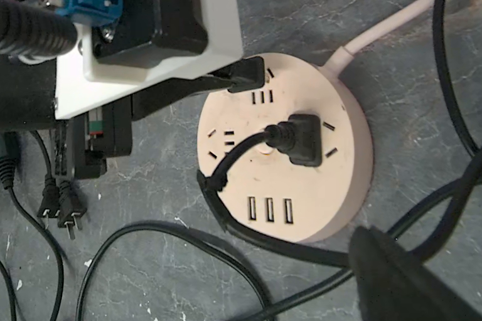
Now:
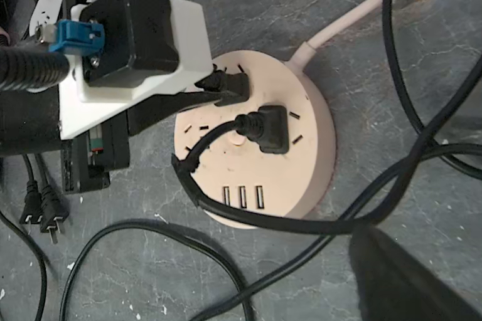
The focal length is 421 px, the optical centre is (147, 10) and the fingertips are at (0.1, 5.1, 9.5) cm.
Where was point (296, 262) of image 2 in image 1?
[329, 283]
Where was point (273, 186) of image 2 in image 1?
[303, 200]
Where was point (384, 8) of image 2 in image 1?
[434, 11]
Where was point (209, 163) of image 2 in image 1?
[234, 171]
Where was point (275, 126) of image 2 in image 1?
[307, 137]
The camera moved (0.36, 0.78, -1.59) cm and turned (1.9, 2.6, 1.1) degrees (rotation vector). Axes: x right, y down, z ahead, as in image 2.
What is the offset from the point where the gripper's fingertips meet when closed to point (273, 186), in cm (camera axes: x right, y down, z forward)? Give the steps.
Match in image 1: (303, 200)
Lens distortion: small
Corrected for the turn = (303, 200) rotated by (-1.9, -2.6, -1.1) degrees = (288, 211)
Shift in y = 211 - 186 = 25 px
Pixels from centre = 211 - 10 = 201 px
Depth = (focal length * move down - pixels from centre * move ahead) / shift = (421 * 0.78 - 201 * (-1.59)) / 25 = (328.38 - (-319.59)) / 25 = 647.97 / 25 = 25.9 cm
Right of the camera ~ 7.8 cm
Down from the camera ~ 10.1 cm
Offset = (right, down, depth) - fingertips = (7.8, 10.1, 25.9) - (0.1, 5.1, 9.5) = (7.7, 5.0, 16.4) cm
Is that point where the fingertips would close? no
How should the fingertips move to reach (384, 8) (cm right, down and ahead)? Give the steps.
Match in image 1: (434, 11)
Lens distortion: small
Corrected for the turn = (434, 11) rotated by (-1.9, -2.6, -1.1) degrees = (407, 20)
Shift in x = 407 - 384 = 23 px
Pixels from centre = 407 - 147 = 260 px
Depth = (focal length * move right - pixels from centre * move ahead) / shift = (421 * 0.36 - 260 * (-1.59)) / 23 = (151.56 - (-413.4)) / 23 = 564.96 / 23 = 24.6 cm
Right of the camera = (x - centre x) * depth / focal length = (384 - 147) * 24.6 / 421 = 13.8 cm
Down from the camera = (y - centre y) * depth / focal length = (8 - 10) * 24.6 / 421 = -0.1 cm
Offset = (right, down, depth) - fingertips = (13.8, -0.1, 24.6) - (0.1, 5.1, 9.5) = (13.7, -5.2, 15.1) cm
Is that point where the fingertips would close? no
